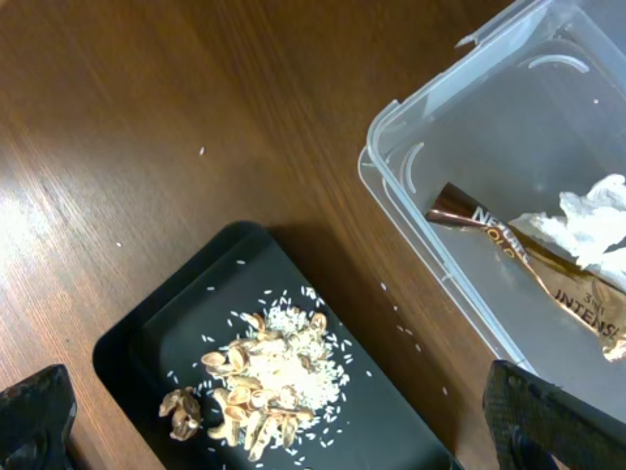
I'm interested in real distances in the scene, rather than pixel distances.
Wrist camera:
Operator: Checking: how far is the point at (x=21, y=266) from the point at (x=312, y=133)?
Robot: Approx. 29.5 cm
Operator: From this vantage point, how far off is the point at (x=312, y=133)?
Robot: Approx. 34.0 cm
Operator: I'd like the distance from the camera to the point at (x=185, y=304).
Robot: Approx. 35.2 cm
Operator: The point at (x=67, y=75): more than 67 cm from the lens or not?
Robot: No
